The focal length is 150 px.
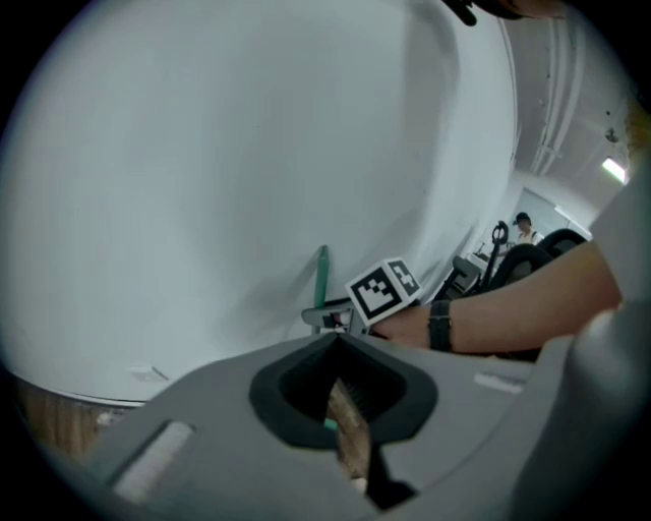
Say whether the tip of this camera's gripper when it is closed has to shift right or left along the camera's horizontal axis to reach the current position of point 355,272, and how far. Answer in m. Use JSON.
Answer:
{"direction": "right", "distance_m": 0.050}

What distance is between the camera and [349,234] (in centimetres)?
27.2

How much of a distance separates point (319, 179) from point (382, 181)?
4.81 inches

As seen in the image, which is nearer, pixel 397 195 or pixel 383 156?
pixel 383 156

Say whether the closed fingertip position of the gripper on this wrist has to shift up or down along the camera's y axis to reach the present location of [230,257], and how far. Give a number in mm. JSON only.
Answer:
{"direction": "up", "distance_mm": 55}

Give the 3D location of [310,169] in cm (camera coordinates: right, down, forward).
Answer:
(-2.4, -10.8, 16.9)

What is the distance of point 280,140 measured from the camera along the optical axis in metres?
0.132

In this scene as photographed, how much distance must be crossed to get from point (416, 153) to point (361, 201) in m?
0.160

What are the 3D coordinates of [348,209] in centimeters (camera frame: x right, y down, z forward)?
(2.8, -7.9, 23.6)

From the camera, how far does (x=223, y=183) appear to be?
0.417 ft

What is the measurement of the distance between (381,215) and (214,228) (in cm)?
27.9

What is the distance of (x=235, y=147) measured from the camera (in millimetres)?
113

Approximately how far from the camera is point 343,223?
9.78 inches

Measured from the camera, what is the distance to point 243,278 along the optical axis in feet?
0.671

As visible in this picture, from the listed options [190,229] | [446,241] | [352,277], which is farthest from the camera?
[446,241]

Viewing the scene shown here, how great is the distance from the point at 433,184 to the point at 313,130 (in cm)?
34.5

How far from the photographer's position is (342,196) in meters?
0.217

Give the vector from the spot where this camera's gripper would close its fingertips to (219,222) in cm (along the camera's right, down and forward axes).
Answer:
(-13.2, -9.4, 3.6)

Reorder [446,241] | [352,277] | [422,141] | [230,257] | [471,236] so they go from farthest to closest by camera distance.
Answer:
[471,236] → [446,241] → [352,277] → [422,141] → [230,257]

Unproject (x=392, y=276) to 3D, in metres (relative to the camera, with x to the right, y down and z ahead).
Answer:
(0.078, 0.022, 0.187)

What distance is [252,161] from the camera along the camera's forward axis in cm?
13.0

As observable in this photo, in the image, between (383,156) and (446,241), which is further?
(446,241)

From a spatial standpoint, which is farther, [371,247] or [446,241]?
[446,241]

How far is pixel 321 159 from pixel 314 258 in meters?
0.155

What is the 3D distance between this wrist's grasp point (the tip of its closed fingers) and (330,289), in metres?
0.235

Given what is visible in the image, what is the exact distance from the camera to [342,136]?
16.1cm

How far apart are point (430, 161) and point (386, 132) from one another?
171 mm
